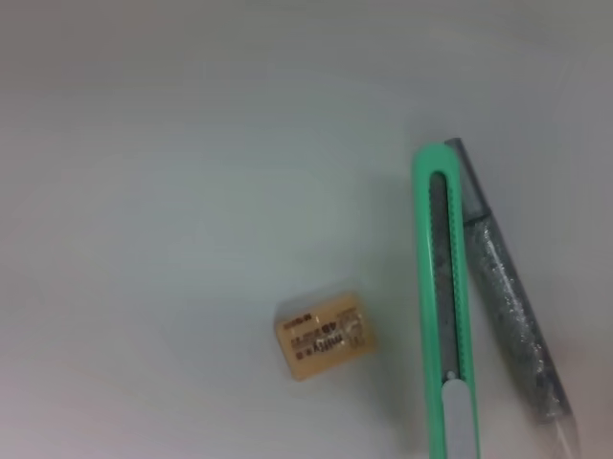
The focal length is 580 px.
Query: please estimate depth for the point at 316,25
Give it in meters.
Result: Around 0.233 metres
Query: please estimate depth for the point at 494,192
Give it in meters.
Result: Around 0.236 metres
Query: please estimate depth for the point at 103,16
Give it in meters.
Result: Around 0.218 metres
Query: please estimate depth for the point at 131,30
Give it in meters.
Result: Around 0.219 metres
Query: please estimate depth for the point at 276,147
Give it in meters.
Result: Around 0.222 metres
Query: please estimate depth for the point at 120,224
Give it in meters.
Result: Around 0.208 metres
